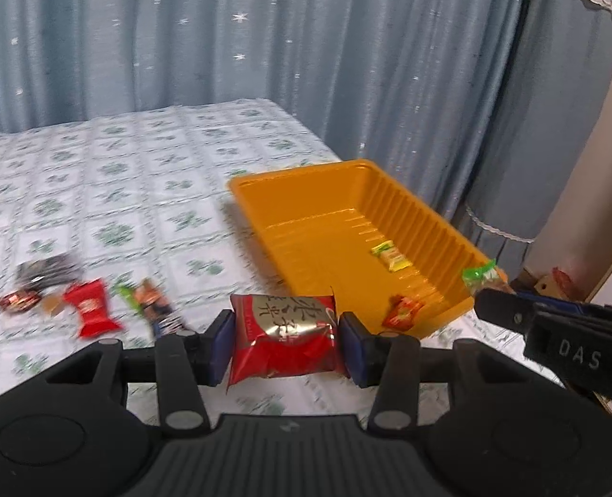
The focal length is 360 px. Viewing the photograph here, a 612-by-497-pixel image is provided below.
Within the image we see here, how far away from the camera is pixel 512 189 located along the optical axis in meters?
1.14

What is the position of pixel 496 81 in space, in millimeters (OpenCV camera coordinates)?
(713, -604, 1077)

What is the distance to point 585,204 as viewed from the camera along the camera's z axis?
1.17 m

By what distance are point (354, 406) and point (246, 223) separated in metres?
0.27

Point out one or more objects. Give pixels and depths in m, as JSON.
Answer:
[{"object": "orange-red candy", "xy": [403, 310], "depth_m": 0.352}, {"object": "yellow candy", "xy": [389, 257], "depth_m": 0.425}, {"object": "red packet", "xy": [89, 313], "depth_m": 0.283}, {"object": "orange tray", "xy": [318, 198], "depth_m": 0.475}, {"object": "dark packet", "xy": [48, 270], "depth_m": 0.307}]

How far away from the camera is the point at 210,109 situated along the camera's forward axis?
0.76m

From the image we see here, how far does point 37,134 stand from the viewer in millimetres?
585

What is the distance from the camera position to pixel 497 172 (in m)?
1.16

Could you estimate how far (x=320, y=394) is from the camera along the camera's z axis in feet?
0.95

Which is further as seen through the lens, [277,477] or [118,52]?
[118,52]

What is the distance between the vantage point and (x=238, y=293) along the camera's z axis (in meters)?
0.37

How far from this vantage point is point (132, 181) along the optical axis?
1.605 ft

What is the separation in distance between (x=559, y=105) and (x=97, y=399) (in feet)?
4.36

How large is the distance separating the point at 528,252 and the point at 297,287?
1.41 meters

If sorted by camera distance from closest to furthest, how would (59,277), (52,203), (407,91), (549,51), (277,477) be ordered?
1. (277,477)
2. (59,277)
3. (52,203)
4. (549,51)
5. (407,91)

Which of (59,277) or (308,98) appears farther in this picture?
(308,98)

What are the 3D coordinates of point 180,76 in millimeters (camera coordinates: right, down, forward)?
(-309, -425, 769)

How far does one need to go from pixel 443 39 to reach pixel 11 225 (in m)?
1.31
